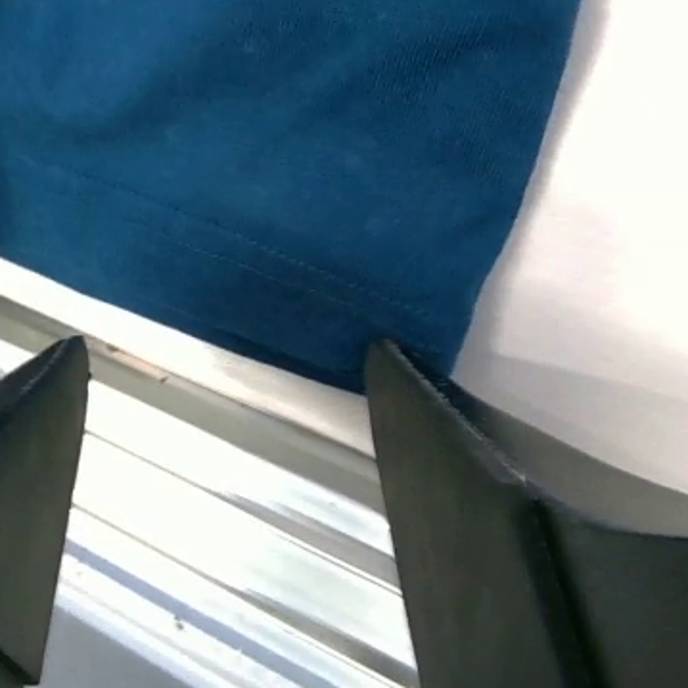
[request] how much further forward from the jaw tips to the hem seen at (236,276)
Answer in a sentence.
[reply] For the fingertips to be even with the hem seen at (236,276), the arm must advance 2.1 centimetres.
